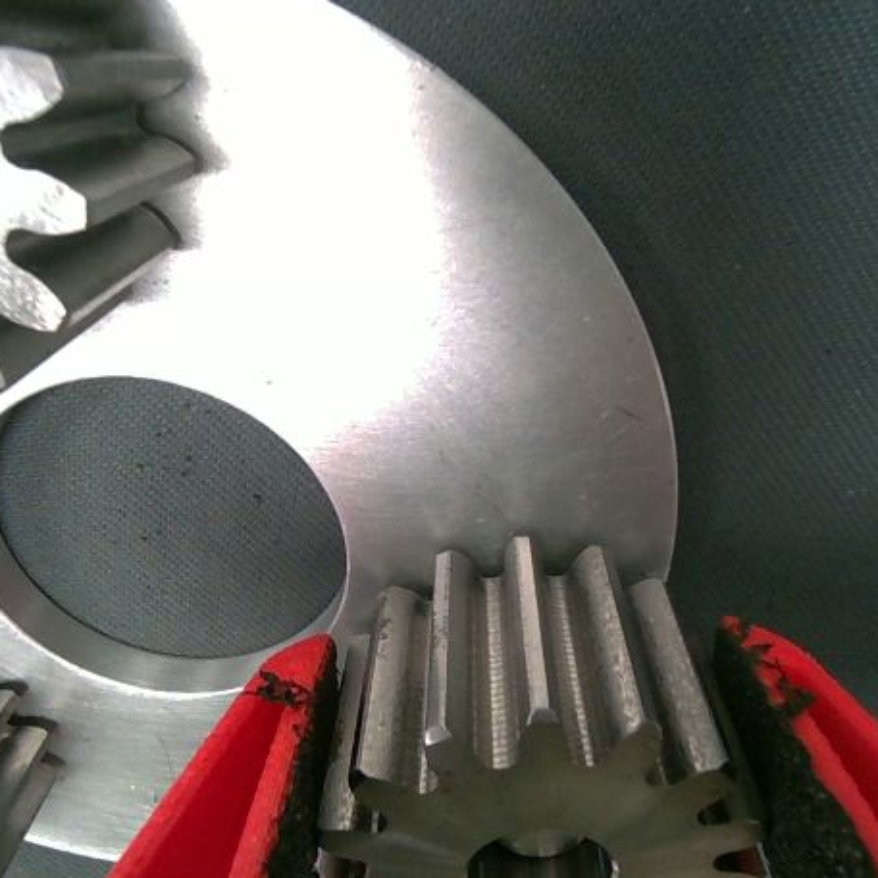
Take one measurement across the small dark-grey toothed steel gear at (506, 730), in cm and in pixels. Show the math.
Actual size ≈ 4.0 cm
Edge pixels: (337, 730), (717, 730)
Size in the image = 717 − 337 = 380 px
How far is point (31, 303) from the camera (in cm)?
6.1
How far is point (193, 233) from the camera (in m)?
0.078
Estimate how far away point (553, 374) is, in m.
0.087
